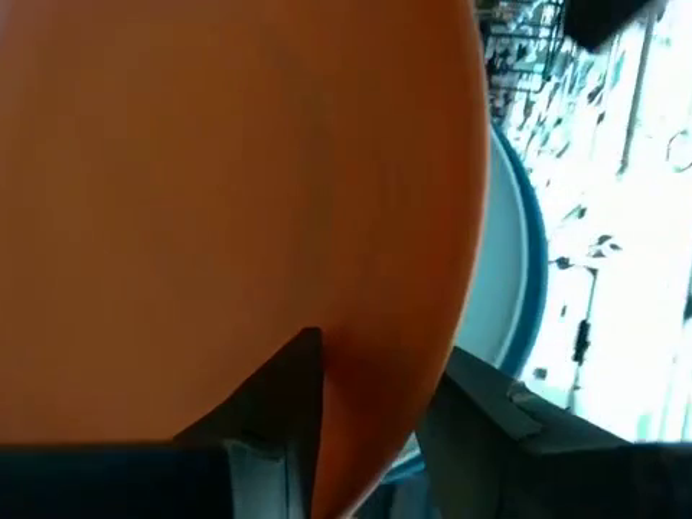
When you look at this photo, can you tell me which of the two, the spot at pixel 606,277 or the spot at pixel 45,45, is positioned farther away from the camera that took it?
spot at pixel 606,277

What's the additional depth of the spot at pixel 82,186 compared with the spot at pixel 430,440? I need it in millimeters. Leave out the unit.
65

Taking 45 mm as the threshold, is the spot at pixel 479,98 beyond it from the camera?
yep

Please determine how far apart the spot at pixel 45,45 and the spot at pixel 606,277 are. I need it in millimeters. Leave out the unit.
3394

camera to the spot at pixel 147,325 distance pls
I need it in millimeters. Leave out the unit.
141

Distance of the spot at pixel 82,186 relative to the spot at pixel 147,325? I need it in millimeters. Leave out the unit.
52

